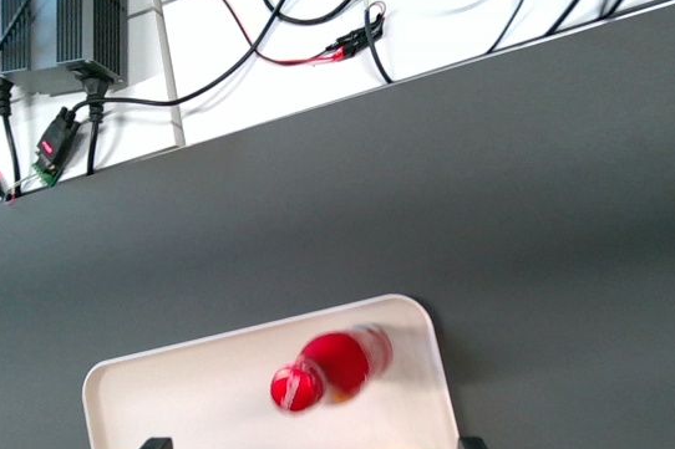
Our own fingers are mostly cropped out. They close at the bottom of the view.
Work out how far left or right the bottle is from the claw. right: 0.6cm
Quick one: depth of the bottle? 34.3cm
